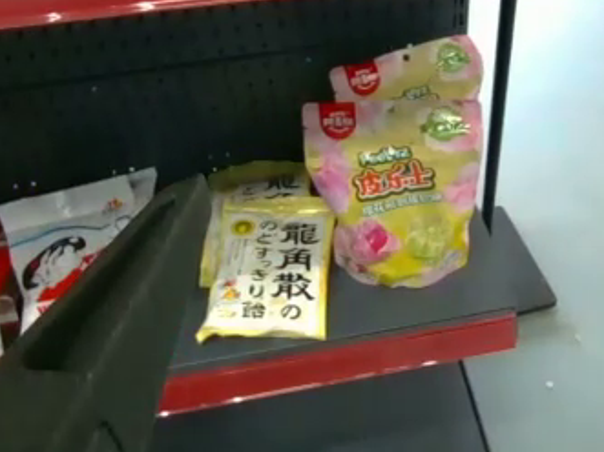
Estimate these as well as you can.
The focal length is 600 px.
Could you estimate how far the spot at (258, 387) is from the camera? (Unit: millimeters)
629 millimeters.
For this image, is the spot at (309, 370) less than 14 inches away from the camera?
No
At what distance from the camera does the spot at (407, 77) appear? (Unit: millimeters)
I'd say 617 millimeters.
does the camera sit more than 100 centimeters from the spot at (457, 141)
No
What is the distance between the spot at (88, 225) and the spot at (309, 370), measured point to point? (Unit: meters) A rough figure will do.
The distance is about 0.30 meters.
